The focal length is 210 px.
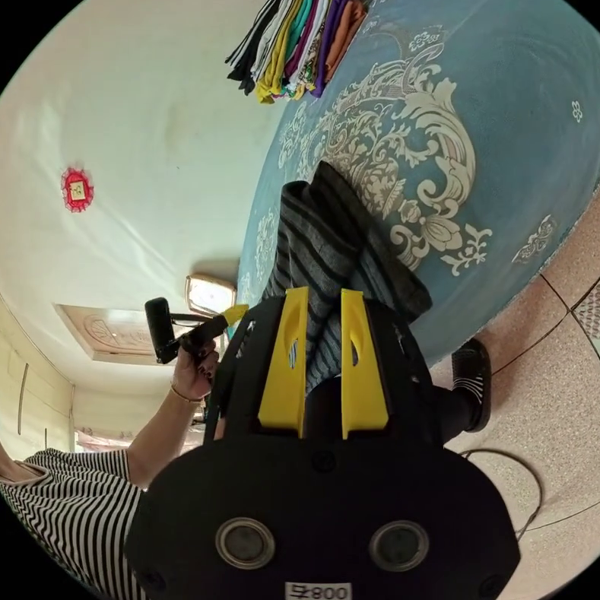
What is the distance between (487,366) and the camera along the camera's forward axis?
494 millimetres

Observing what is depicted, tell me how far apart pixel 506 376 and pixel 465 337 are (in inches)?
14.18

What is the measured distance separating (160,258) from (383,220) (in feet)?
5.098

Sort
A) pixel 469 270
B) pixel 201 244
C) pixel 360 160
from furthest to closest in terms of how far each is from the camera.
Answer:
pixel 201 244
pixel 360 160
pixel 469 270

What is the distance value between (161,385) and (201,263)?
8.606 feet

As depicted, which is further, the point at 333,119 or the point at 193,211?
the point at 193,211

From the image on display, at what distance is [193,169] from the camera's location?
37.23 inches

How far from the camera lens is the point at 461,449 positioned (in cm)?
53.0

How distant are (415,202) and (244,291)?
111.8 cm

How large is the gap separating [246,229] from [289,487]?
137.1 centimetres

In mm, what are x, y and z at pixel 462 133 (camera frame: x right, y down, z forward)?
(138, -147, 114)

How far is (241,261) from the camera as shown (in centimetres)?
139.8

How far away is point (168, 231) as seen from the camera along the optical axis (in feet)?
3.884

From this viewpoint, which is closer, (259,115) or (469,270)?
(469,270)

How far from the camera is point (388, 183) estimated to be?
0.204 metres

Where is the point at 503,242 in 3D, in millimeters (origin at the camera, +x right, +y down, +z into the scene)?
(221, -64, 158)

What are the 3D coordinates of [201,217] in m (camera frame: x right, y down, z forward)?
(-0.608, -0.492, 1.179)

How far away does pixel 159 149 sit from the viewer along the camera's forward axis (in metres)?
0.794

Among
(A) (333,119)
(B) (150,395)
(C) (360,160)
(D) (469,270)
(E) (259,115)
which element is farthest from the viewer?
(B) (150,395)

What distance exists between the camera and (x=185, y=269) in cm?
144.3

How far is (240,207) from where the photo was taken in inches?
46.60

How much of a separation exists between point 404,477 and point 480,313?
379 mm

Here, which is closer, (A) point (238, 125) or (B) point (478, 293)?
(B) point (478, 293)
